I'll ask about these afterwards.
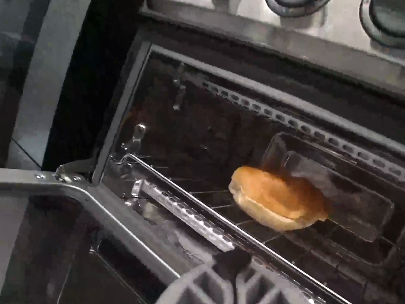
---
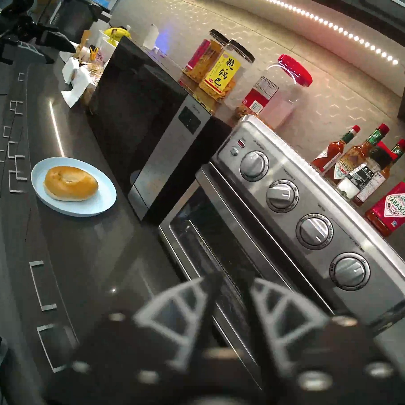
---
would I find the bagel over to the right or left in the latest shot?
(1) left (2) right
1
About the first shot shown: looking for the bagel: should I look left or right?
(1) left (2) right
2
